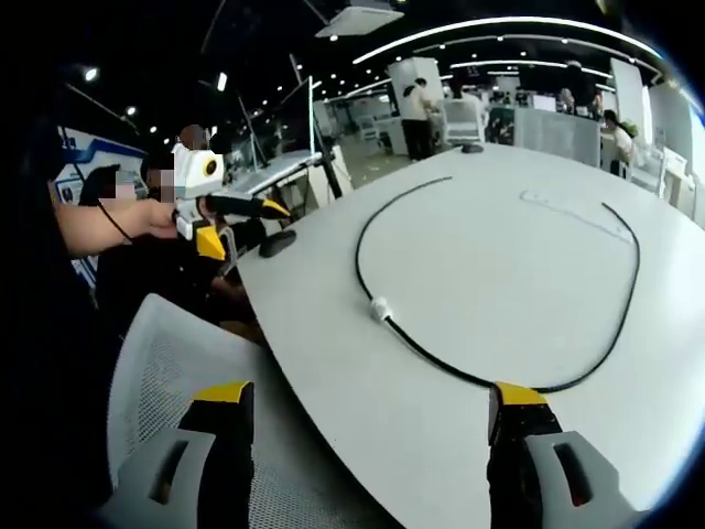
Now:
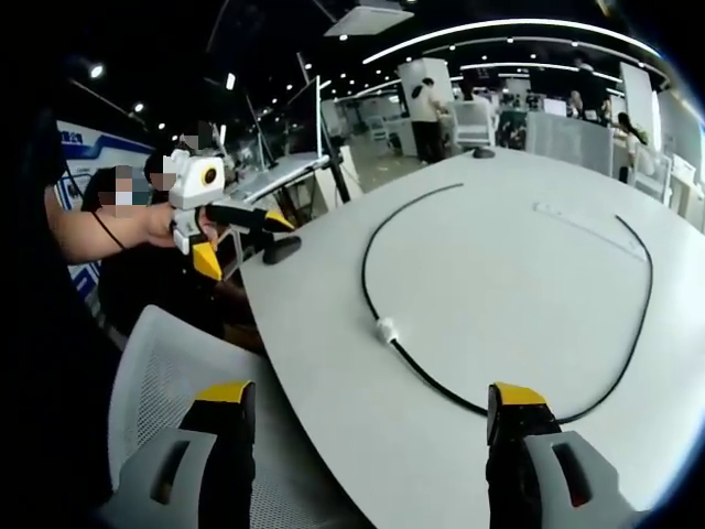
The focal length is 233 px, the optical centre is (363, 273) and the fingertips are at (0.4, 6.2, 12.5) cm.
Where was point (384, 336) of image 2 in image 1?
[379, 315]
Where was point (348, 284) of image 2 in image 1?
[342, 271]
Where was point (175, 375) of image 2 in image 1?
[175, 368]
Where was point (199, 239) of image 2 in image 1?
[203, 224]
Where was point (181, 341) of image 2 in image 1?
[181, 330]
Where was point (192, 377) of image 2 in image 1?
[191, 371]
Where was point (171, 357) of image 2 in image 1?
[171, 348]
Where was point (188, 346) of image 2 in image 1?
[189, 336]
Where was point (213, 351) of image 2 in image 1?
[213, 340]
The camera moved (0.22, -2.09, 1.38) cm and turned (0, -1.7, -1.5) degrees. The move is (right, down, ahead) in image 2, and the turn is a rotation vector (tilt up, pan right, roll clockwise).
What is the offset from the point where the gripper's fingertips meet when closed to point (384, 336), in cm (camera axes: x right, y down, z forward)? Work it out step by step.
Match in image 1: (379, 315)
Lens distortion: too large to triangulate
Estimated depth: about 26.6 cm
Right of the camera: about 2.6 cm
Down from the camera: about 7.5 cm
Offset = (right, down, depth) - fingertips = (2.6, 7.5, 26.6) - (0.4, 6.2, 12.5) = (2.2, 1.3, 14.1) cm
Between the fingers? no
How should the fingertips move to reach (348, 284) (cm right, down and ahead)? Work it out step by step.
Match in image 1: (342, 271)
Lens distortion: too large to triangulate
Estimated depth: about 37.2 cm
Right of the camera: about -2.3 cm
Down from the camera: about 1.9 cm
Offset = (right, down, depth) - fingertips = (-2.3, 1.9, 37.2) - (0.4, 6.2, 12.5) = (-2.7, -4.3, 24.7) cm
Between the fingers? no
